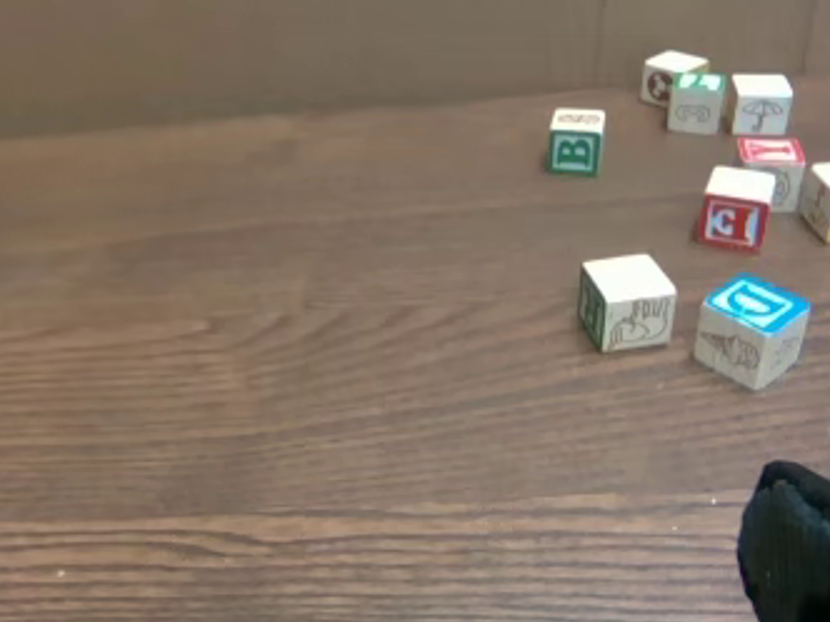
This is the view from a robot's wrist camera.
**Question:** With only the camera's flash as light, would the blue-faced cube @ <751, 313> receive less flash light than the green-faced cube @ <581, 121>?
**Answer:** no

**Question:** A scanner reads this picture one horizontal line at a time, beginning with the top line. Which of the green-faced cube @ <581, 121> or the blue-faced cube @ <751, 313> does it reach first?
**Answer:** the green-faced cube

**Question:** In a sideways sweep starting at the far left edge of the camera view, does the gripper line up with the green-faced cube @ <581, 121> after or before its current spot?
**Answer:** after

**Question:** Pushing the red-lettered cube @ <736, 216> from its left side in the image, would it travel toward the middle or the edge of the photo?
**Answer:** the edge

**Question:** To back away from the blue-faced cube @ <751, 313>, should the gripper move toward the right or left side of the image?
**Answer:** left

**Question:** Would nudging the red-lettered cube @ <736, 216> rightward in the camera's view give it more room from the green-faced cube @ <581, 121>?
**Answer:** yes

